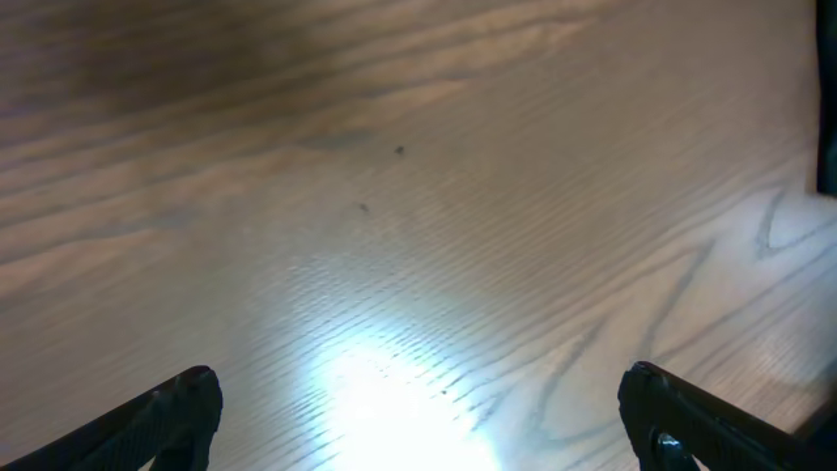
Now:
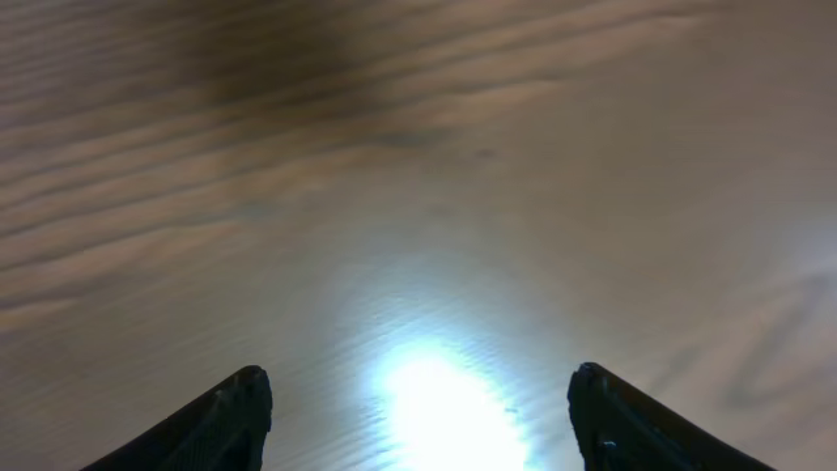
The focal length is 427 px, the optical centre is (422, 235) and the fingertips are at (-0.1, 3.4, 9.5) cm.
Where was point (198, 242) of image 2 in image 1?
[112, 254]
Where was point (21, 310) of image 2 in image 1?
out of view
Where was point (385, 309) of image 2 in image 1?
[309, 307]
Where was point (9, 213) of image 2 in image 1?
out of view
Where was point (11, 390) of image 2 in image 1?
out of view
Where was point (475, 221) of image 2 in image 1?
[392, 215]
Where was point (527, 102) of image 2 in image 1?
[436, 102]
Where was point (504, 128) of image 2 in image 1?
[415, 126]
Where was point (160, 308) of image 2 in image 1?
[75, 325]
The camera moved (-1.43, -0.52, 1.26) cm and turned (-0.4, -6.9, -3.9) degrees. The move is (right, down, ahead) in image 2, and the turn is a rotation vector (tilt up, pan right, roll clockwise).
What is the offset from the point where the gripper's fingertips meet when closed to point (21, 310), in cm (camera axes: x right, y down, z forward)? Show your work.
Same point in image 1: out of view, so can't triangulate
Depth ≈ 19.6 cm
Right of the camera ≈ -18.7 cm
Down from the camera ≈ 3.5 cm
Offset = (right, down, depth) − fingertips = (-18.7, 3.5, 19.6) − (-0.1, 3.4, 9.5) = (-18.6, 0.1, 10.1) cm
Between the fingers? no
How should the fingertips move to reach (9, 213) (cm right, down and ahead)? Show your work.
Same point in image 1: out of view, so can't triangulate
Depth ≈ 19.2 cm
Right of the camera ≈ -18.8 cm
Down from the camera ≈ -1.0 cm
Offset = (right, down, depth) − fingertips = (-18.8, -1.0, 19.2) − (-0.1, 3.4, 9.5) = (-18.7, -4.4, 9.7) cm
Between the fingers? no
